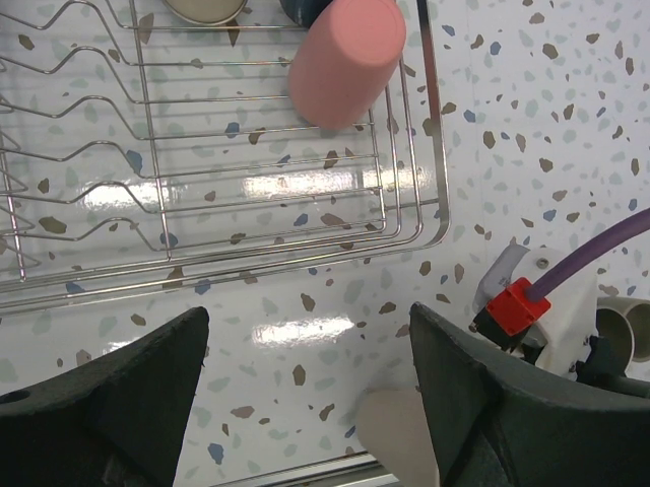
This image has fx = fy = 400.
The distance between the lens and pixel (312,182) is 37.9 cm.
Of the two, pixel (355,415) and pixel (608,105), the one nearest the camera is pixel (355,415).
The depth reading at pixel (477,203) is 42.2 cm.
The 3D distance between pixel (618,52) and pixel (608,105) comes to 6.3 cm.
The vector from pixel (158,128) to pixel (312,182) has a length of 14.4 cm.
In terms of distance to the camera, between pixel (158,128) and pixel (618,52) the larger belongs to pixel (618,52).
